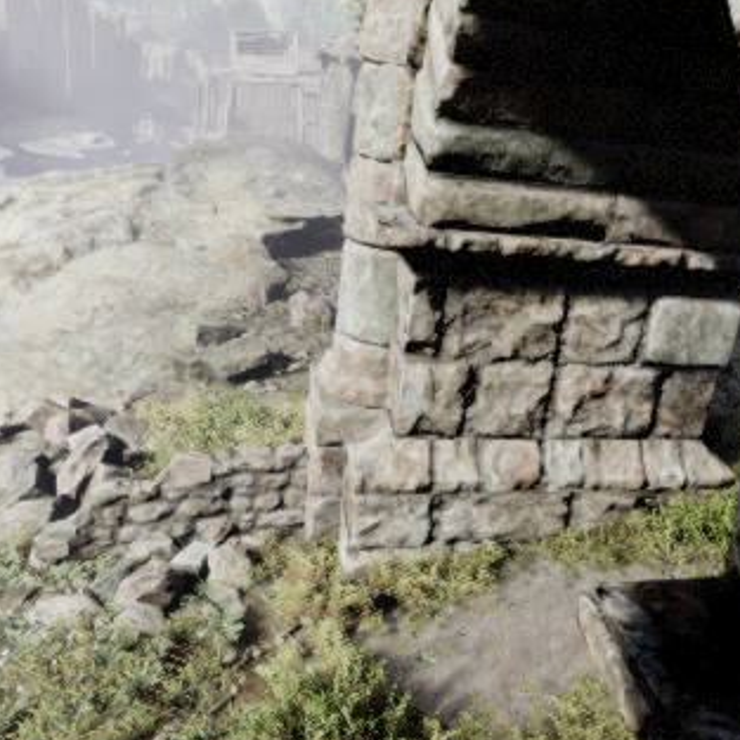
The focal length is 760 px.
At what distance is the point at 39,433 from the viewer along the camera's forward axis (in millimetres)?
8962

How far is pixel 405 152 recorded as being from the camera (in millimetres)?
5092

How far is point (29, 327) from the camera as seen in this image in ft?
43.4

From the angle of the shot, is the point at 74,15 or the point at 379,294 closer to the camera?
the point at 379,294

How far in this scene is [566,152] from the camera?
449 centimetres

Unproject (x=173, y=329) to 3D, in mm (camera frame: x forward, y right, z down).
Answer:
(11581, -2779, -607)

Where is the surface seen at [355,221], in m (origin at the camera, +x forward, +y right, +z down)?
(5.55, -0.07, -1.09)

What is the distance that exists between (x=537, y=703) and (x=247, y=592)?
2.40m

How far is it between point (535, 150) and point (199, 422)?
16.7 feet

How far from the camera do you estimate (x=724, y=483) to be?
572 centimetres

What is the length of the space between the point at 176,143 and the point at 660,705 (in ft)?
251

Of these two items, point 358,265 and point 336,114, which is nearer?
point 358,265

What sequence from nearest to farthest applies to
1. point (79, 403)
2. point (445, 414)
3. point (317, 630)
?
point (317, 630), point (445, 414), point (79, 403)

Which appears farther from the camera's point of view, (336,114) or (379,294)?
(336,114)

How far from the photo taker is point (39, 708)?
195 inches

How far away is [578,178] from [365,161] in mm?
1558

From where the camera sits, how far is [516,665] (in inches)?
180

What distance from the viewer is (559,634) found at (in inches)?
185

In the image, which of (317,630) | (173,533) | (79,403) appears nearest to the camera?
(317,630)

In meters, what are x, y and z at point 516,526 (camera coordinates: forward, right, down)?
(5.64, 1.13, 1.17)

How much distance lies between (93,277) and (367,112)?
1010 cm

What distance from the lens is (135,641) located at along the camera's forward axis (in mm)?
5367

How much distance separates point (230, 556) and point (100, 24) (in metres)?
90.4
